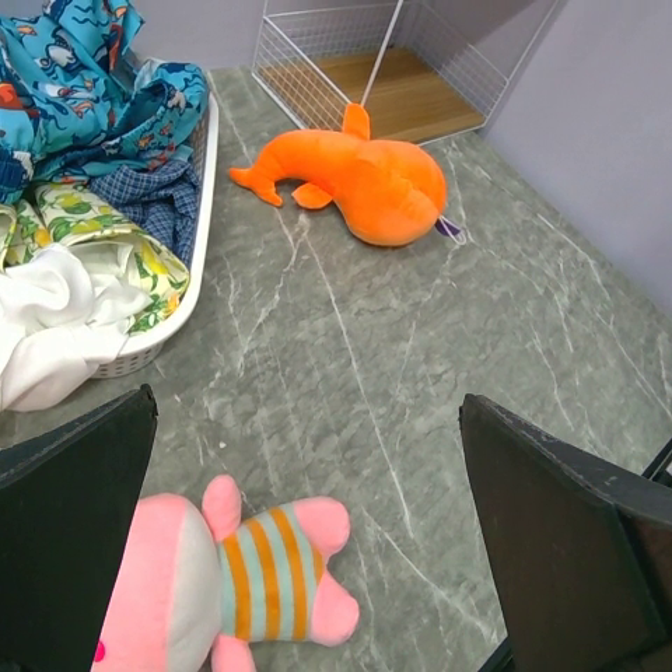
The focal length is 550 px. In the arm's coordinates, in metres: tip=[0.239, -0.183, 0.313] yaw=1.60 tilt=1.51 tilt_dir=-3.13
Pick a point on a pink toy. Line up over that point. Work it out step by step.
Pink toy: at (207, 581)
Spot straight below the gripper: (211, 581)
Error right in the picture ≈ -0.002 m
Error up in the picture ≈ 0.000 m
Picture right, in the arm's axes = (cos(yaw), sin(yaw)) = (cos(1.60), sin(1.60)) = (-0.029, 1.000)
Picture up, in the arm's axes = (-sin(yaw), cos(yaw)) = (-1.000, -0.029)
Move = error right * picture right + error up * picture up = -0.002 * (-0.029, 1.000) + 0.000 * (-1.000, -0.029) = (0.000, -0.002) m
New position = tip + move = (0.239, -0.183) + (0.000, -0.002) = (0.239, -0.185) m
Length of the move = sqrt(0.000^2 + (-0.002)^2) = 0.002 m
Lined up to begin with (within 0.02 m)? 0.002 < 0.02, so yes
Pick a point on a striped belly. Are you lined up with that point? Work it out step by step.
Striped belly: at (272, 570)
Spot straight below the gripper: (211, 581)
Error right in the picture ≈ 0.037 m
Error up in the picture ≈ 0.012 m
Picture right, in the arm's axes = (cos(yaw), sin(yaw)) = (cos(1.60), sin(1.60)) = (-0.029, 1.000)
Picture up, in the arm's axes = (-sin(yaw), cos(yaw)) = (-1.000, -0.029)
Move = error right * picture right + error up * picture up = 0.037 * (-0.029, 1.000) + 0.012 * (-1.000, -0.029) = (-0.013, 0.037) m
New position = tip + move = (0.239, -0.183) + (-0.013, 0.037) = (0.226, -0.146) m
Length of the move = sqrt((-0.013)^2 + 0.037^2) = 0.039 m
Lined up (within 0.02 m)? 0.039 >= 0.02, so no
